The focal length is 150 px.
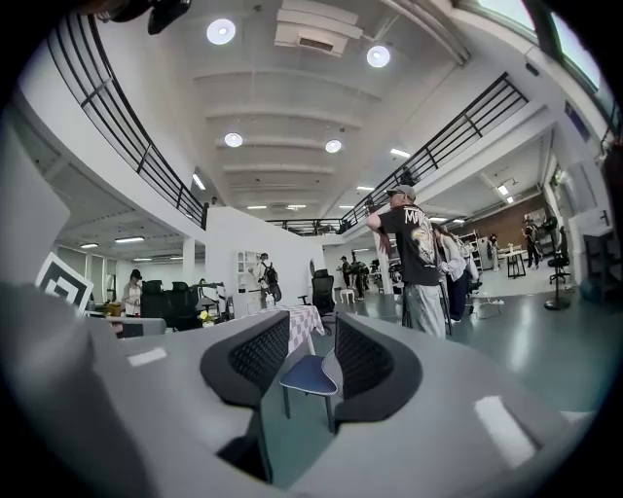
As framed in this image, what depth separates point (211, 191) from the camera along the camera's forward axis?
391.8cm

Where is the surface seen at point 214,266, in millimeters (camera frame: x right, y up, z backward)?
(-2272, -519, -3035)

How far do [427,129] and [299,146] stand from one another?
3236 mm

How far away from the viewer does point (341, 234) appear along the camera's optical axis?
5.167 m

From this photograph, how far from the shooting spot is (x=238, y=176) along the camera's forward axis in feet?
14.418

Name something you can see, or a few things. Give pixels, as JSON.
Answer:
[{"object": "chair", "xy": [310, 375]}]

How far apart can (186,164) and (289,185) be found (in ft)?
11.018

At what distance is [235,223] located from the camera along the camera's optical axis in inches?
134.09

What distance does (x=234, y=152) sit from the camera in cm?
356.3

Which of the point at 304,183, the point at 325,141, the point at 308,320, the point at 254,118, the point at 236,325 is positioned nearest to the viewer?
the point at 236,325

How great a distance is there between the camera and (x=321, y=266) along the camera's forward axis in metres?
3.889

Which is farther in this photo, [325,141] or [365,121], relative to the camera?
[325,141]

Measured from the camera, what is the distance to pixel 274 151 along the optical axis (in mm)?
3780

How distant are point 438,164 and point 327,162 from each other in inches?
124.72

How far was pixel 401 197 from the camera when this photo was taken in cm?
105.0

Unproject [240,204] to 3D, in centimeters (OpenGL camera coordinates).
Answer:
(-286.4, 163.3, -546.9)

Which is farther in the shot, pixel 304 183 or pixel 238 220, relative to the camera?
pixel 304 183

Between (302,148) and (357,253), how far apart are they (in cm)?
388.1
